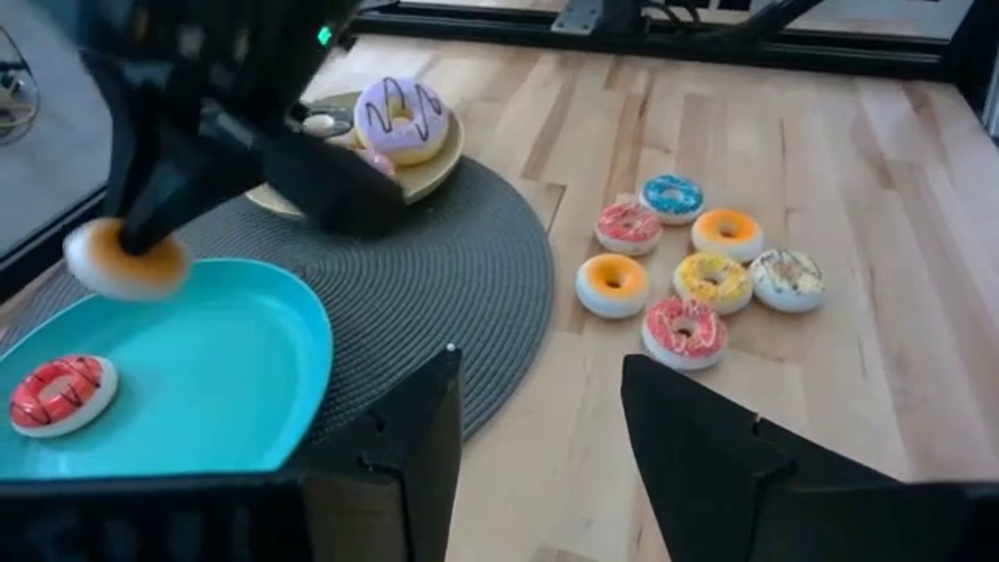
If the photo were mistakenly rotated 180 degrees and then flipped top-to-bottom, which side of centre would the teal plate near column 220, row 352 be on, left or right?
Right

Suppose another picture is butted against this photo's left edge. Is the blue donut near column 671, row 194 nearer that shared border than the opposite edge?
No

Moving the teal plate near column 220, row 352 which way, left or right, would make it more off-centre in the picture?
Left

